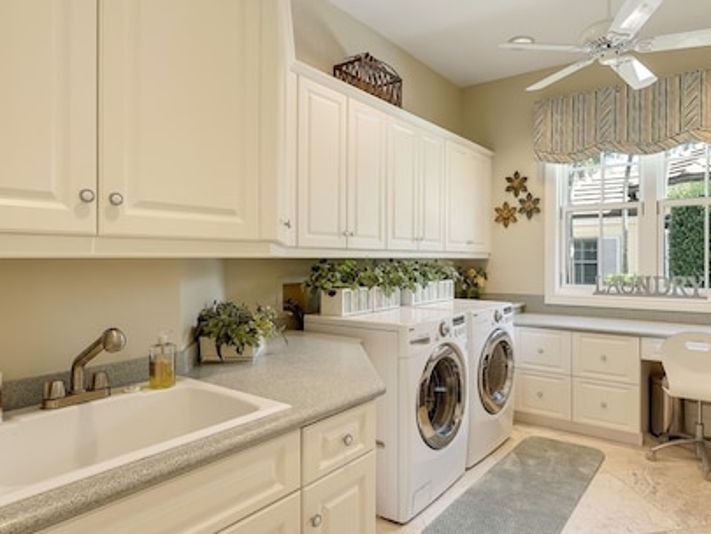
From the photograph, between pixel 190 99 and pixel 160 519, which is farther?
pixel 190 99

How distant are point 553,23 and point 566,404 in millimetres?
2706

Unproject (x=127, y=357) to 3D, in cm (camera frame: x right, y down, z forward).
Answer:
(-76, 30, 170)

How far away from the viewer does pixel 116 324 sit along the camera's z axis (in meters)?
1.67

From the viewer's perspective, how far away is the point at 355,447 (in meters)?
1.47

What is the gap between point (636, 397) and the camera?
2938 mm

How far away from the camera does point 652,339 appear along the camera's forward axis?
2.88 m

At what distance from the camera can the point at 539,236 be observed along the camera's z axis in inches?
151

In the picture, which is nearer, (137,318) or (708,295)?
(137,318)

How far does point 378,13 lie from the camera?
298 cm

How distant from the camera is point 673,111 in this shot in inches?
121

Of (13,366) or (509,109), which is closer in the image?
(13,366)

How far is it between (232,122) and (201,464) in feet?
3.14

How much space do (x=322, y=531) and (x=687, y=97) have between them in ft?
11.7

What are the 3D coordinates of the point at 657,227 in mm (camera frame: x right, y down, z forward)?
(2374, -313, 3317)

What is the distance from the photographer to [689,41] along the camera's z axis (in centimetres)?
195

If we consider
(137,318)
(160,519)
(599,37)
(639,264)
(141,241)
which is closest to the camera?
(160,519)

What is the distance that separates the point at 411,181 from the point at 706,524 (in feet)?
8.15

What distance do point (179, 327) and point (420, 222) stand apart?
1820 millimetres

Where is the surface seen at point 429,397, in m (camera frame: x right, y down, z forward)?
(0.42, 0.70, 2.50)

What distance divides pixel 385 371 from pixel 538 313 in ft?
6.73

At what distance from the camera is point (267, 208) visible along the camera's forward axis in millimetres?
1546

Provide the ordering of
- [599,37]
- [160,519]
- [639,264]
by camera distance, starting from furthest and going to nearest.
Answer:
[639,264] → [599,37] → [160,519]
